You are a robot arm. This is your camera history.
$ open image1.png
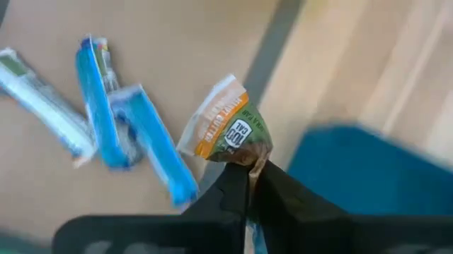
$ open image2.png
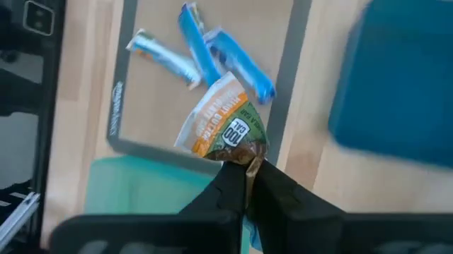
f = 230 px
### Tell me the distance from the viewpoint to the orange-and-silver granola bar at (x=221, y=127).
approximately 88 mm

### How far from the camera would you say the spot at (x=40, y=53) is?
approximately 412 mm

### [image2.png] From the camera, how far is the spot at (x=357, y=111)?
approximately 325 mm

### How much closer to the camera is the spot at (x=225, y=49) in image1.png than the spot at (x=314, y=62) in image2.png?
93 mm

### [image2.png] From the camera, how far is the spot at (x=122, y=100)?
approximately 403 mm

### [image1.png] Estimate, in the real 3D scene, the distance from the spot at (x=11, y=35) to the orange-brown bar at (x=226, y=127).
approximately 273 mm

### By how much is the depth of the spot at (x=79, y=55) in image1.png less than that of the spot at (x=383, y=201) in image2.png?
115 mm

